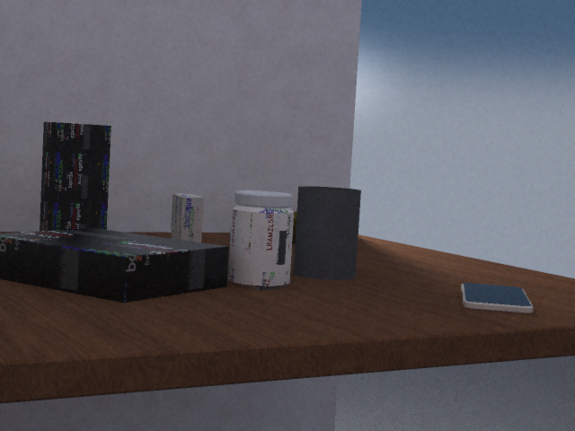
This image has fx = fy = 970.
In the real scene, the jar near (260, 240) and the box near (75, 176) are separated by 0.392 metres, point to point.
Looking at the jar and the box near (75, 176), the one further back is the box.
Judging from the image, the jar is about 0.108 metres long.
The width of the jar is 0.069 metres.
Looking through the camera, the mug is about 1.174 metres away.
